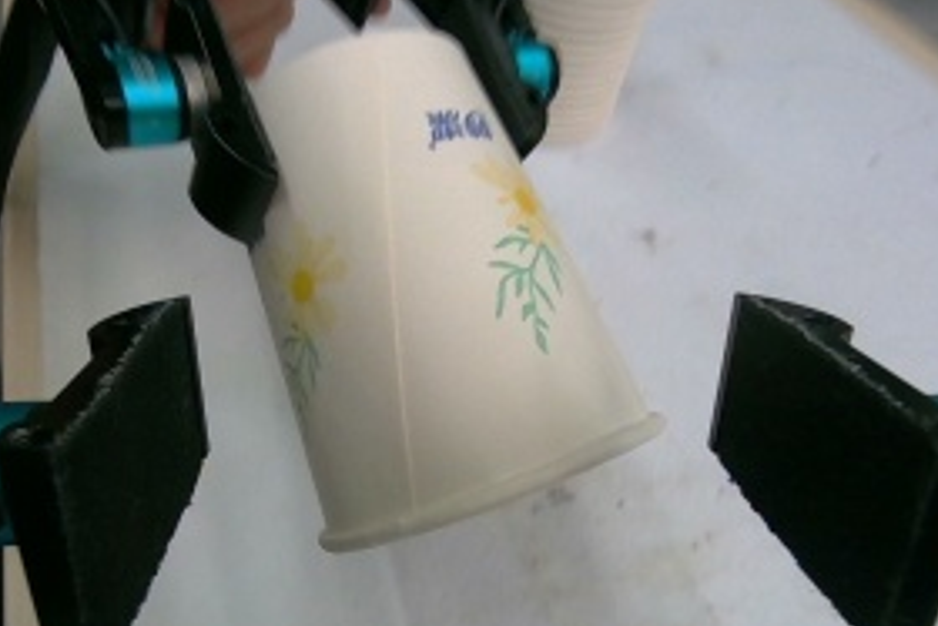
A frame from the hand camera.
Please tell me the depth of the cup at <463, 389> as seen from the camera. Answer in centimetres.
About 10.8 centimetres.
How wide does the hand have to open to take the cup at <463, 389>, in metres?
About 0.051 metres.
